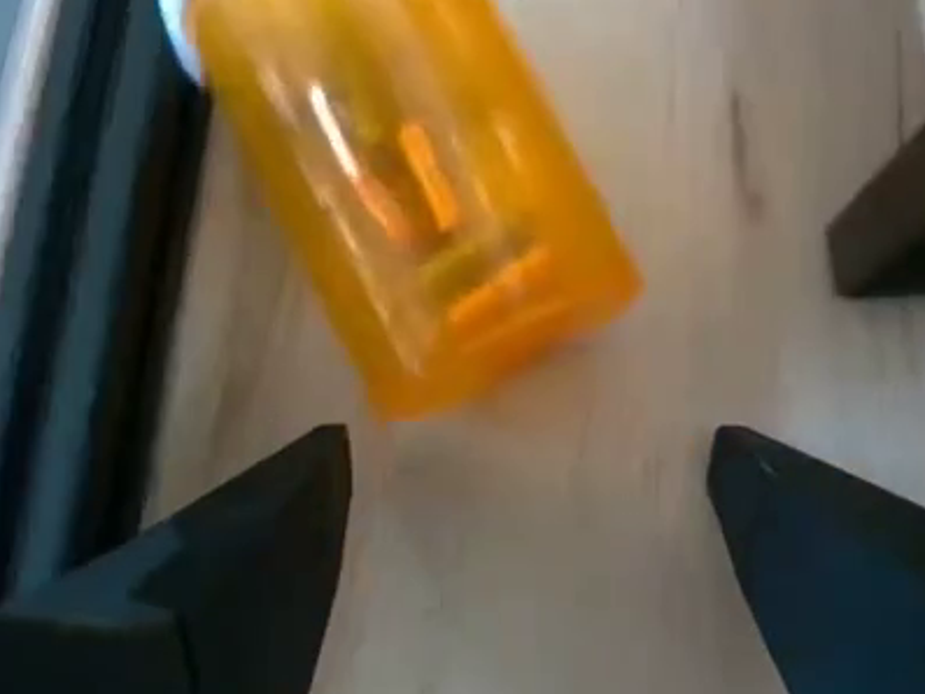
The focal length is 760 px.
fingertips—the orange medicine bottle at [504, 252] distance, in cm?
About 3.2 centimetres from the orange medicine bottle at [504, 252].
